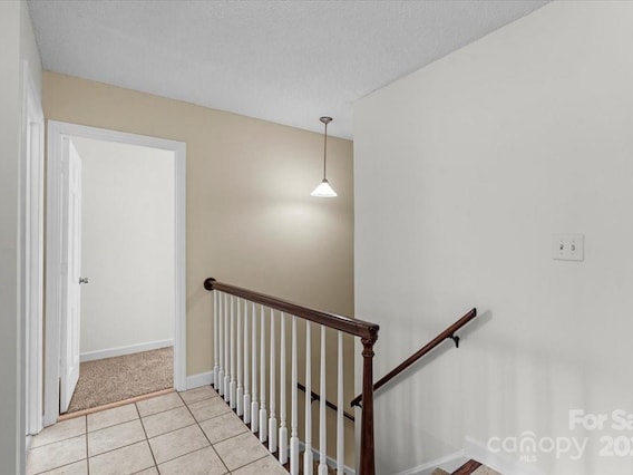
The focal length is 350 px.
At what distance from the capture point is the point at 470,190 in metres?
1.99

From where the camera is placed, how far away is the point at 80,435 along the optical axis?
216cm

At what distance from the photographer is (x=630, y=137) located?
1.40 m

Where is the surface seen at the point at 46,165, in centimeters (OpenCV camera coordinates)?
(-172, -46, 228)

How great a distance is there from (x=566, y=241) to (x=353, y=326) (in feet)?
3.52

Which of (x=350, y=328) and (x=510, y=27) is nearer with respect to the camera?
(x=350, y=328)

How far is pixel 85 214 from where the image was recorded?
3676 millimetres

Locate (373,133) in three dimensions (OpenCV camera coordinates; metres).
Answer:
(0.44, -0.80, 2.66)

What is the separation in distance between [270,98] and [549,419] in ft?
8.92

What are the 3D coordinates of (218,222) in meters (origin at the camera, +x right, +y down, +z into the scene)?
(-0.82, -0.13, 2.96)

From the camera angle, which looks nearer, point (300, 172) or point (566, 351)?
point (566, 351)

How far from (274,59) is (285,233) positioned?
5.23ft

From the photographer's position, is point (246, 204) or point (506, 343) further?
point (246, 204)

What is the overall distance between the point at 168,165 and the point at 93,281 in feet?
4.98

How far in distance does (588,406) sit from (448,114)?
1.67 metres

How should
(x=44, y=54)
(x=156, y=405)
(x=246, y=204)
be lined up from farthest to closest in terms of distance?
(x=246, y=204) > (x=156, y=405) > (x=44, y=54)

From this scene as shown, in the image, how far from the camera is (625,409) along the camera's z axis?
141 centimetres

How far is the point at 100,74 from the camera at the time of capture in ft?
7.80

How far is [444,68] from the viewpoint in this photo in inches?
84.5

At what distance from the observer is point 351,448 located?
372 centimetres

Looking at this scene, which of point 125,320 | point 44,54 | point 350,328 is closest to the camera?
point 350,328

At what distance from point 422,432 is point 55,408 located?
2.36 metres

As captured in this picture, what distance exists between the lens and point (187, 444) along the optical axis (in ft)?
6.71
